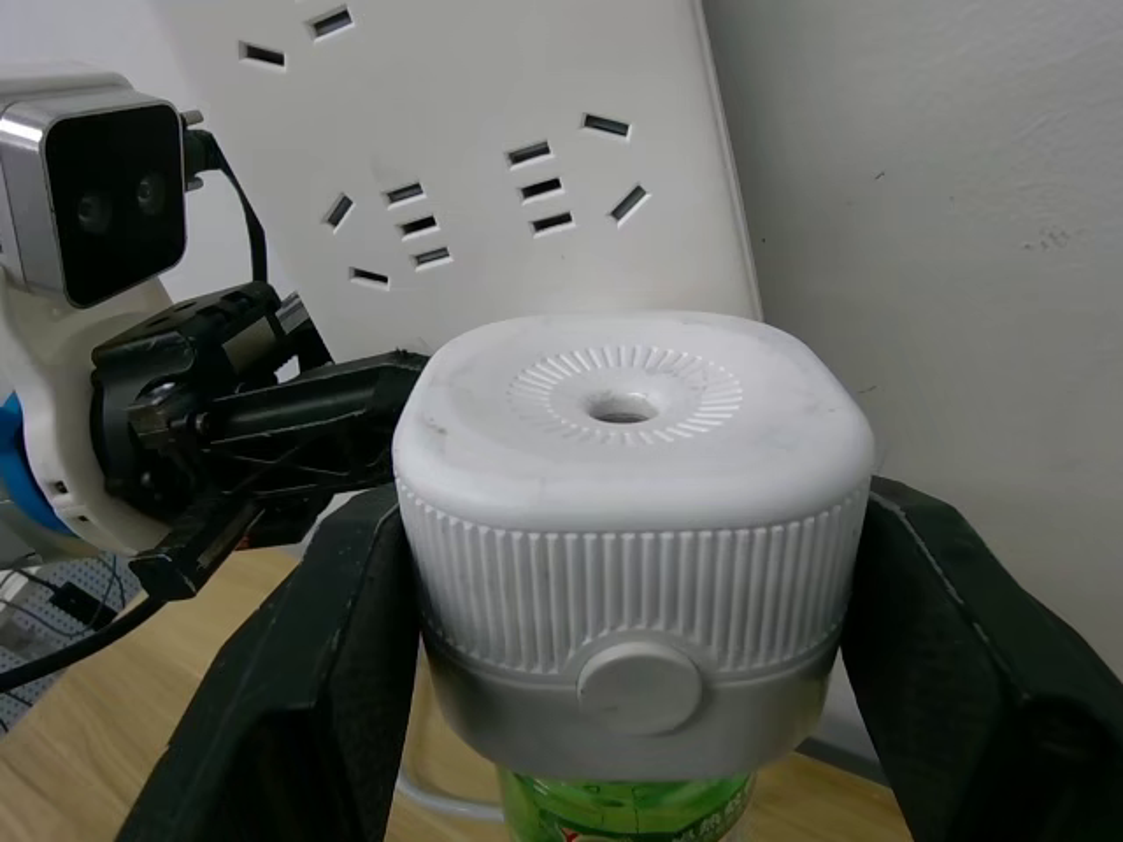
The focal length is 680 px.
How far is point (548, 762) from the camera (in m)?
0.08
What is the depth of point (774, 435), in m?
0.07
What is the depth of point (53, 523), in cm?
14.8
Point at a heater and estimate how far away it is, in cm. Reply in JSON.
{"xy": [632, 509], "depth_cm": 6.5}
